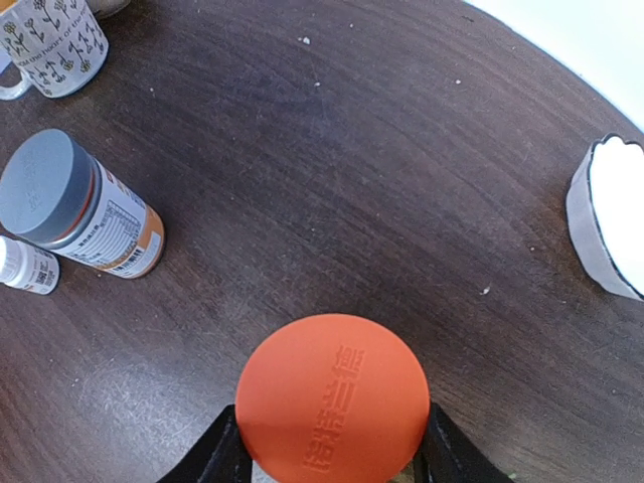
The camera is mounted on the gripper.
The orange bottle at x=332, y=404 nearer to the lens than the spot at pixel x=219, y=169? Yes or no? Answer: yes
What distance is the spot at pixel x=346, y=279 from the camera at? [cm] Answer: around 21 centimetres
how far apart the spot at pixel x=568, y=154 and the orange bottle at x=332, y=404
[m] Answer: around 0.30 metres
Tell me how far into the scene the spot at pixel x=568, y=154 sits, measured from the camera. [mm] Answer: around 250 millimetres
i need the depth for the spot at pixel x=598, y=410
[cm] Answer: around 19 centimetres
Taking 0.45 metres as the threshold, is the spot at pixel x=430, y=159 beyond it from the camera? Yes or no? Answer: no
